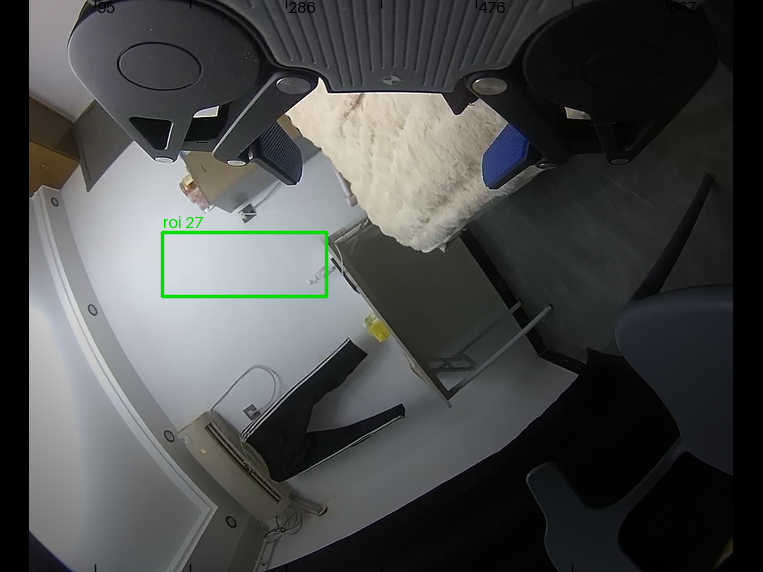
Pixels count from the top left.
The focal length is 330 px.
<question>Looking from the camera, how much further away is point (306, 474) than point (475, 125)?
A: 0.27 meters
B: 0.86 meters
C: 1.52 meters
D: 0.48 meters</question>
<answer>C</answer>
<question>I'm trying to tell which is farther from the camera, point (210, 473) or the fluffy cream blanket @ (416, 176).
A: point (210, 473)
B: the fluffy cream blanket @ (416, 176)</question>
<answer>A</answer>
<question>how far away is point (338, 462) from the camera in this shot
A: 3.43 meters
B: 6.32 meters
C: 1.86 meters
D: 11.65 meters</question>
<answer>C</answer>
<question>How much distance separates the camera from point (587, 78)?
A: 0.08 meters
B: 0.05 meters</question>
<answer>B</answer>
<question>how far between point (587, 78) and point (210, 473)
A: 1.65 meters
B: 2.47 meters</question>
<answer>B</answer>
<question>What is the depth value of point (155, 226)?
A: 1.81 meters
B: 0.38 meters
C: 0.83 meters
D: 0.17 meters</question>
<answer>A</answer>
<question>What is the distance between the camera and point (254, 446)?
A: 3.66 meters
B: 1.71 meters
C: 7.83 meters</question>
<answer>B</answer>
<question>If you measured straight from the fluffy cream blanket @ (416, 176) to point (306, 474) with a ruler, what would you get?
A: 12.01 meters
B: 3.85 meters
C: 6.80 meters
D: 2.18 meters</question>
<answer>D</answer>
